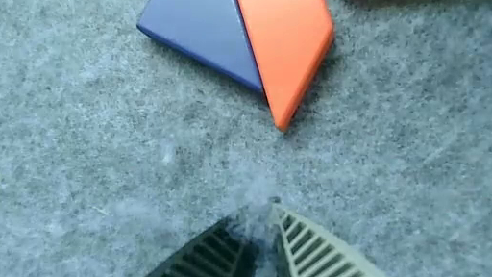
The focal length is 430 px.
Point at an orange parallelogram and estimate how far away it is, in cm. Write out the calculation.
Position in the image: (287, 17)
Endpoints: (248, 31), (326, 8)
Size in the image = √((326 − 248)² + (31 − 8)²) = 81 px
Physical size ≈ 2.5 cm
Depth = focal length × physical size ÷ size in the image = 430 × 2.5 ÷ 81 = 13.3 cm
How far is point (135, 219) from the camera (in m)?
0.145
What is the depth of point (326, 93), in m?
0.138
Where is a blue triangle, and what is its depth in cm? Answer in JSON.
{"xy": [191, 14], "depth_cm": 13.7}
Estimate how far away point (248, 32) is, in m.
0.134
